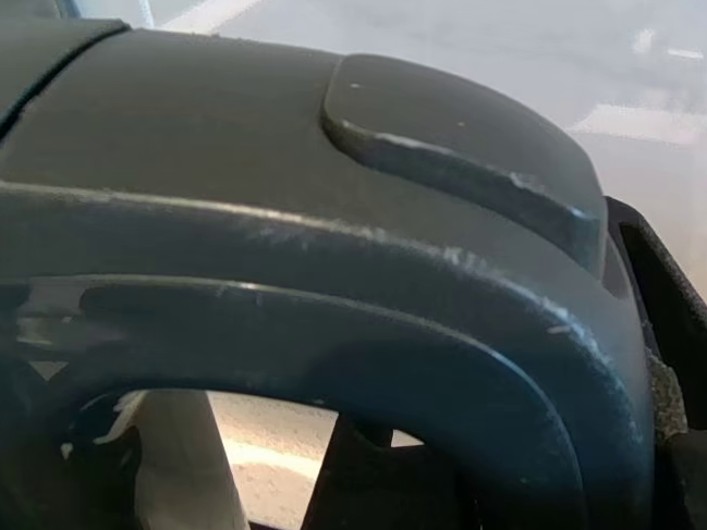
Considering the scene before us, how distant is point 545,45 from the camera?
0.810 feet

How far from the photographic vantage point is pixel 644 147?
0.252 m

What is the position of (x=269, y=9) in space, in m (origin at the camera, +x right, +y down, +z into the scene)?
(-0.033, -0.104, 0.292)

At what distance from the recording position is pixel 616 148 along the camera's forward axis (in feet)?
0.843

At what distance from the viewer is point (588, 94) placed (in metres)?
0.250

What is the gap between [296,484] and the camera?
0.454m

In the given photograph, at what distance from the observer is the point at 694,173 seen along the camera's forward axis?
24.8 centimetres

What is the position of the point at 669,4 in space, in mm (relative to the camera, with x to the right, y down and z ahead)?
(105, -88, 219)

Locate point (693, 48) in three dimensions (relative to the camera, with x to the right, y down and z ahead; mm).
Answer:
(116, -75, 224)

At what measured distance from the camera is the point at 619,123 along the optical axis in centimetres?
25.1

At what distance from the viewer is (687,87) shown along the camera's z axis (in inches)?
9.11

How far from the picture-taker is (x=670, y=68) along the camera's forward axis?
0.756 feet
